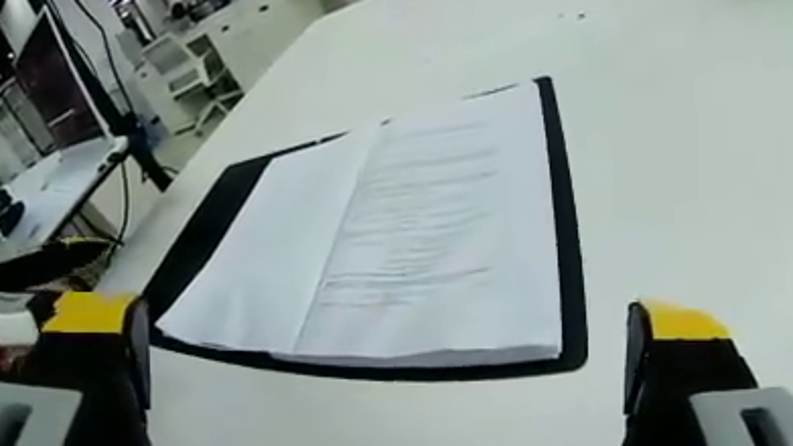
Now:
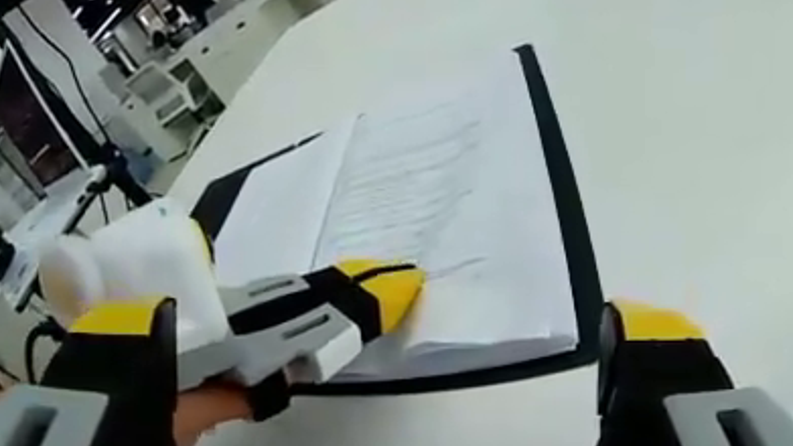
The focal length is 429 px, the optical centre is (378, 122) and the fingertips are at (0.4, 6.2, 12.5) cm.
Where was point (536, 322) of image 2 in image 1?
[529, 330]
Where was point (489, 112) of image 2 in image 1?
[506, 137]
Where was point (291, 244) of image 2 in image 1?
[307, 235]
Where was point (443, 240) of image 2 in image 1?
[451, 248]
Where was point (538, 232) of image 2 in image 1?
[537, 250]
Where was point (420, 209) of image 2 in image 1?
[433, 218]
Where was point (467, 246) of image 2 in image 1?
[473, 256]
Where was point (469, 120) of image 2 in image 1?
[486, 142]
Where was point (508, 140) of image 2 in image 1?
[519, 164]
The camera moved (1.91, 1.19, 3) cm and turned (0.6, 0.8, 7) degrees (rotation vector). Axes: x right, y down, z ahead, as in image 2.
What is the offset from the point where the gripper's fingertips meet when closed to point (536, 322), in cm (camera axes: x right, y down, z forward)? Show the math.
Match in image 1: (529, 330)
Lens distortion: too large to triangulate
Estimated depth ≈ 18.3 cm
Right of the camera ≈ 7.7 cm
Down from the camera ≈ 9.7 cm
From the fingertips = (right, down, depth) - fingertips = (7.7, 9.7, 18.3) - (0.4, 6.2, 12.5) = (7.3, 3.5, 5.8) cm
Would the fingertips close on that exact spot? no
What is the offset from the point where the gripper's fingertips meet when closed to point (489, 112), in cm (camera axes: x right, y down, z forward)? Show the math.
Match in image 1: (506, 137)
Lens distortion: small
Without the rotation = (506, 137) rotated by (-0.6, -0.8, -7) degrees = (501, 126)
Shift in y = 126 - 112 = 14 px
Pixels from centre = 126 - 122 = 4 px
Depth = (focal length * move down - pixels from centre * move ahead) / shift = (429 * 1.19 - 4 * 3) / 14 = (510.51 - 12) / 14 = 498.51 / 14 = 35.6 cm
Right of the camera ≈ 9.5 cm
Down from the camera ≈ -0.9 cm
From the fingertips = (right, down, depth) - fingertips = (9.5, -0.9, 35.6) - (0.4, 6.2, 12.5) = (9.1, -7.1, 23.1) cm
Would the fingertips close on that exact spot? no
